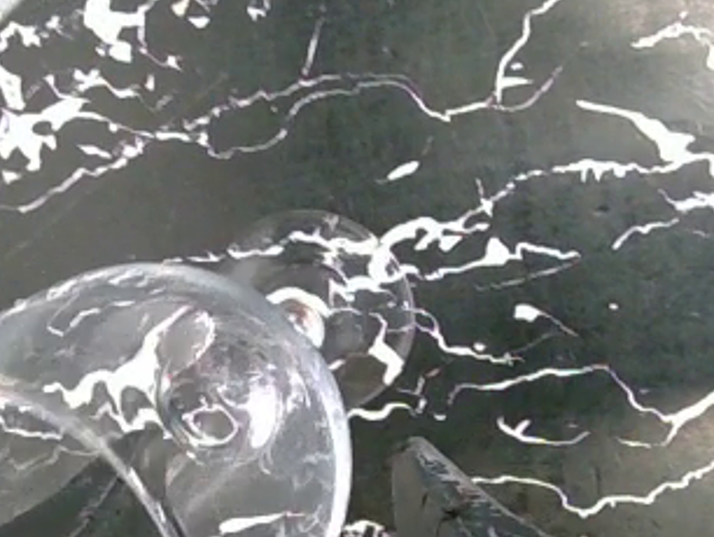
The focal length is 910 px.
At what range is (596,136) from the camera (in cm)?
28.3

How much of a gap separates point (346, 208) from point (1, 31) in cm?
14.4

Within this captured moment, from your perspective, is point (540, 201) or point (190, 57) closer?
point (540, 201)

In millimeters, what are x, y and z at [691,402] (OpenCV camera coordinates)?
(102, 42, 284)

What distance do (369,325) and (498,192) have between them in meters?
0.06

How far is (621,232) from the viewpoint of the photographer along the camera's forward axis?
0.28 metres

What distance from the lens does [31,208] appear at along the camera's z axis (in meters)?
0.33

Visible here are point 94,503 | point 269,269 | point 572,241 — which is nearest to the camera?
point 94,503

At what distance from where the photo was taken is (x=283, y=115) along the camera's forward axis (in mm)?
306

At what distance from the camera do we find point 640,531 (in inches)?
11.45

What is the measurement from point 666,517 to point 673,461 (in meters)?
0.02

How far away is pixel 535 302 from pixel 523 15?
0.286 ft

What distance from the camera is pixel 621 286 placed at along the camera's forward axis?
285 mm

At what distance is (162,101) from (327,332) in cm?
9.8

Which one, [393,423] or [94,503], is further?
[393,423]

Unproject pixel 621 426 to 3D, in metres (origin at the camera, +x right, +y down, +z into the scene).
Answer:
(0.083, 0.050, 0.289)

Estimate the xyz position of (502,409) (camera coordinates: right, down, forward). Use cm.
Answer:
(4.7, 4.6, 29.8)

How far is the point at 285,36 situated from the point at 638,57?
10.9cm

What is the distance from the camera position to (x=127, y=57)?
0.32 m

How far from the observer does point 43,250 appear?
1.095 feet

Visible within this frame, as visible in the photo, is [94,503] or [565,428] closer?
[94,503]

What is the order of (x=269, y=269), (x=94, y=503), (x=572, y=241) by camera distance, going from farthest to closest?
(x=269, y=269) → (x=572, y=241) → (x=94, y=503)

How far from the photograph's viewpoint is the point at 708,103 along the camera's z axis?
27.5 centimetres
